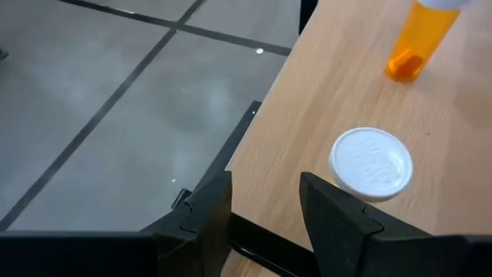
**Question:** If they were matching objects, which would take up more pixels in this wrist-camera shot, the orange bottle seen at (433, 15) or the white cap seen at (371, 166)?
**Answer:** The white cap

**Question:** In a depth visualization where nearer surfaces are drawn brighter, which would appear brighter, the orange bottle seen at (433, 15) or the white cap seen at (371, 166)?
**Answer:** The white cap

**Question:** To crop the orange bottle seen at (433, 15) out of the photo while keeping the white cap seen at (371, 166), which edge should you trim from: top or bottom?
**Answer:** Top

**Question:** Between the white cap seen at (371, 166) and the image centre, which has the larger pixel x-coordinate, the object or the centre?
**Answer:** The object

